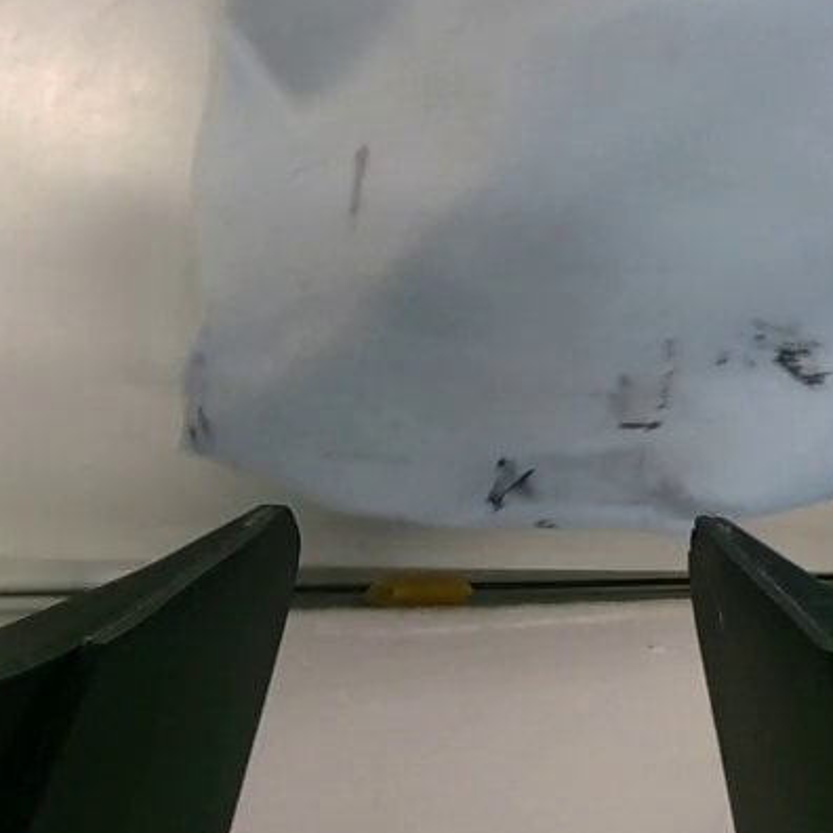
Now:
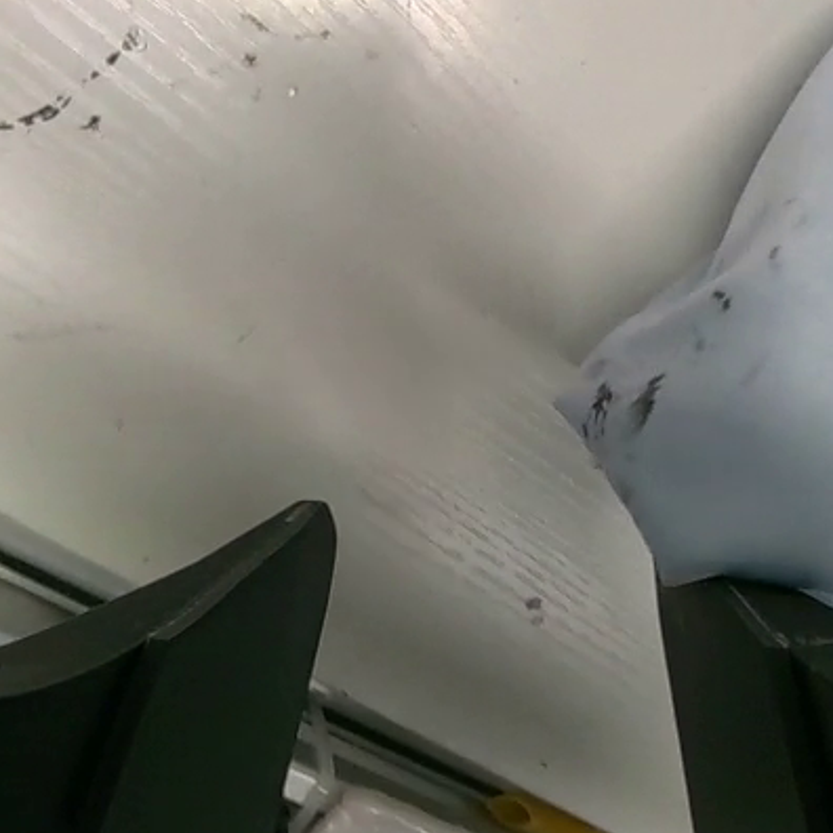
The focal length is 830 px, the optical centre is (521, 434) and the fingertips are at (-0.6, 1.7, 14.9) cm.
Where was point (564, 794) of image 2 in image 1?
[404, 556]
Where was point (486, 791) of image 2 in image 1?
[359, 590]
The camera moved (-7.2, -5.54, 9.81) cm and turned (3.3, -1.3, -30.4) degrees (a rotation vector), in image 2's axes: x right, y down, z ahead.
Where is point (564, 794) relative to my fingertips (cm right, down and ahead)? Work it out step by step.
Same point in image 1: (404, 556)
Lens distortion: small
Without the rotation = (404, 556) rotated by (-3.3, 1.3, 30.4) degrees = (363, 531)
Parallax in y = 531 - 794 = -263 px
Pixels from centre = 531 - 434 = 97 px
Depth = (focal length * move down - pixels from centre * move ahead) / parallax = (830 * (-5.54) - 97 * 9.81) / (-263) = (-4598.2 - 951.57) / (-263) = -5549.77 / (-263) = 21.1 cm
Right of the camera = (x - centre x) * depth / focal length = (564 - 521) * 21.1 / 830 = 1.1 cm
Down from the camera = (y - centre y) * depth / focal length = (794 - 434) * 21.1 / 830 = 9.2 cm
Offset = (right, down, depth) - fingertips = (1.1, 9.2, 21.1) - (-0.6, 1.7, 14.9) = (1.7, 7.5, 6.2) cm
Would closing now pinch that exact spot? no
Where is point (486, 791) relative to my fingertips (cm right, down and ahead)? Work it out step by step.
Same point in image 1: (359, 590)
Lens distortion: small
Without the rotation = (359, 590) rotated by (-3.3, 1.3, 30.4) degrees = (307, 537)
Parallax in y = 537 - 791 = -254 px
Pixels from centre = 537 - 434 = 103 px
Depth = (focal length * move down - pixels from centre * move ahead) / parallax = (830 * (-5.54) - 103 * 9.81) / (-254) = (-4598.2 - 1010.43) / (-254) = -5608.63 / (-254) = 22.1 cm
Right of the camera = (x - centre x) * depth / focal length = (486 - 521) * 22.1 / 830 = -0.9 cm
Down from the camera = (y - centre y) * depth / focal length = (791 - 434) * 22.1 / 830 = 9.5 cm
Offset = (right, down, depth) - fingertips = (-0.9, 9.5, 22.1) - (-0.6, 1.7, 14.9) = (-0.3, 7.8, 7.2) cm
Would closing now pinch that exact spot? no
